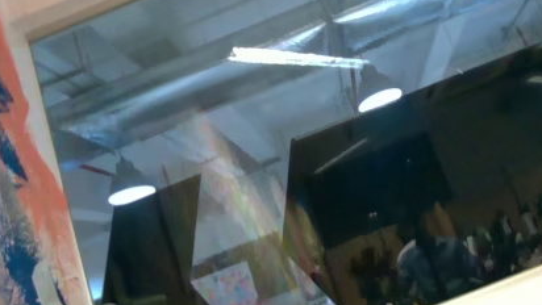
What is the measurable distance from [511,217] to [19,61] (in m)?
1.09

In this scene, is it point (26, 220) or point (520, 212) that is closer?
point (520, 212)

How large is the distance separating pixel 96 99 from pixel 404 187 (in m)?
0.69

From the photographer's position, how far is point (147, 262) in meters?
0.93

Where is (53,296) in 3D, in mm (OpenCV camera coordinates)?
(-402, 270, 838)

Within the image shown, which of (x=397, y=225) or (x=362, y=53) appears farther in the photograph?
(x=362, y=53)

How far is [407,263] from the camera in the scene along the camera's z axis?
80.2cm

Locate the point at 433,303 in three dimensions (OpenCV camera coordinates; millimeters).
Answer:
(313, 291, 775)

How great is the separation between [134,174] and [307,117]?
1.281ft

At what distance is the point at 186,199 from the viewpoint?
0.93 m

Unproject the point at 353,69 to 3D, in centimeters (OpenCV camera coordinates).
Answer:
(17.4, -17.4, 89.1)

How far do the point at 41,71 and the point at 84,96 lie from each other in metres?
0.12

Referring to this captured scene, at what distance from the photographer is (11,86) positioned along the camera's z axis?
3.192ft

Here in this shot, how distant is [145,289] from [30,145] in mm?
379

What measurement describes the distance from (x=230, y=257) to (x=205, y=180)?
169 mm

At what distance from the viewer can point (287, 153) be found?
35.31 inches

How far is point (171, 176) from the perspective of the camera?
3.101 feet

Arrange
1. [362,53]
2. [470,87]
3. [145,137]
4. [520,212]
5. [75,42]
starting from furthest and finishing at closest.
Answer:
[75,42] > [145,137] > [362,53] > [470,87] > [520,212]

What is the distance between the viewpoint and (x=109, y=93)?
100.2 centimetres

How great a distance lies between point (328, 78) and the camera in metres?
0.90

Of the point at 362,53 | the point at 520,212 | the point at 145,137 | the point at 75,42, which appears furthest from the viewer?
the point at 75,42

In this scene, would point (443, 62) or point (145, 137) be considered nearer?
point (443, 62)

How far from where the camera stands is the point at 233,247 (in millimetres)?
890
